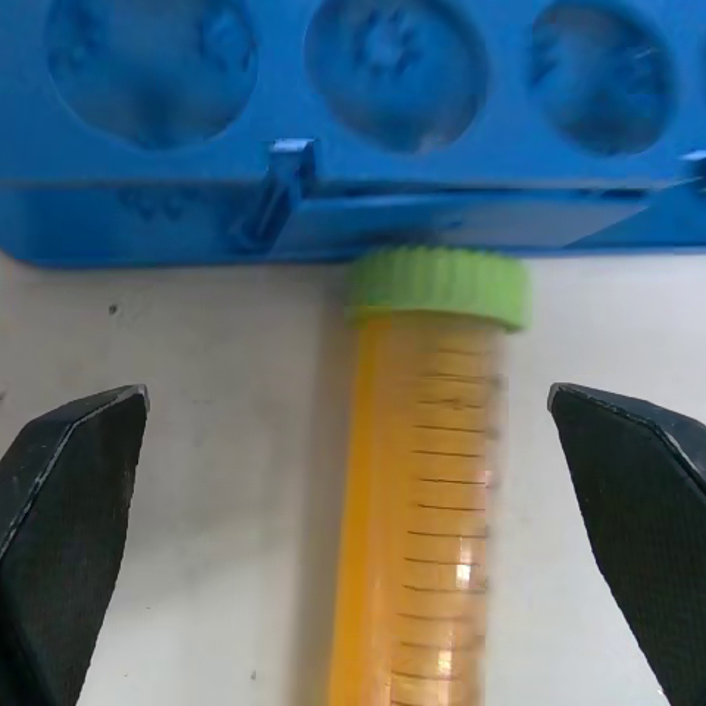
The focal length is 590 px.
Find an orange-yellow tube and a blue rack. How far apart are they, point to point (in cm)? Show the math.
Orange-yellow tube: pixel (415, 502), depth ≈ 11.7 cm
Blue rack: pixel (122, 163), depth ≈ 7.9 cm
Difference across the image ≈ 7.3 cm
Depth difference = 11.7 - 7.9 = 3.8 cm
Total distance = sqrt(difference across the image^2 + depth difference^2) = sqrt(7.3^2 + 3.8^2) = 8.2 cm
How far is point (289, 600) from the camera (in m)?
0.121
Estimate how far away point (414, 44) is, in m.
0.099
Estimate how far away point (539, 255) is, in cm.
14.1
